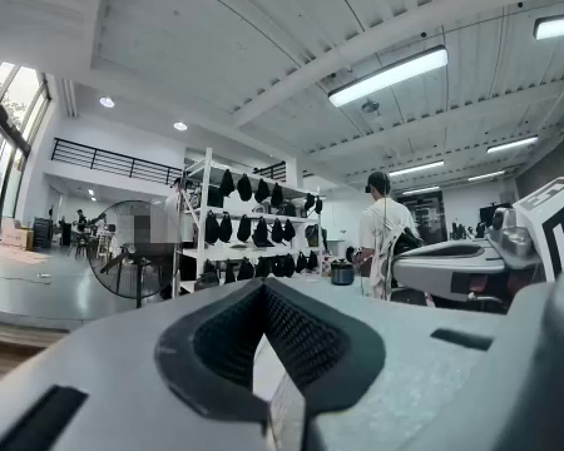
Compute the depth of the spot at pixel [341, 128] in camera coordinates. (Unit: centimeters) 291.6 centimeters
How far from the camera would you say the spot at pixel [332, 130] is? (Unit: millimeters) 2994 millimeters
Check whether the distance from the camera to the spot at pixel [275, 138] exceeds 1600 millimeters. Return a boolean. true
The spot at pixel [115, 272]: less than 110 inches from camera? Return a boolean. true
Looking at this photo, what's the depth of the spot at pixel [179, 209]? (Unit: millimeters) 1924 millimeters
